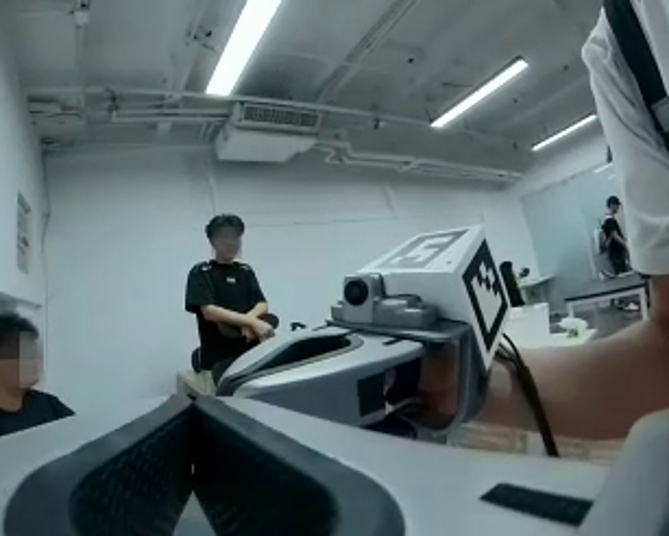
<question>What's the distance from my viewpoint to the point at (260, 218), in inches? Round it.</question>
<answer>About 140 in.</answer>
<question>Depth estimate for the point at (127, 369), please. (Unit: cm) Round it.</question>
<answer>About 246 cm.</answer>
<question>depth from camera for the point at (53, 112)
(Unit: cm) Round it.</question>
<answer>About 179 cm.</answer>
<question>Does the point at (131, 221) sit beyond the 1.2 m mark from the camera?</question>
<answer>Yes.</answer>
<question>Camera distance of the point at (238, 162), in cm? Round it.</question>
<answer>About 352 cm.</answer>
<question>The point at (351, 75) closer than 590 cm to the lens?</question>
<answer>Yes.</answer>
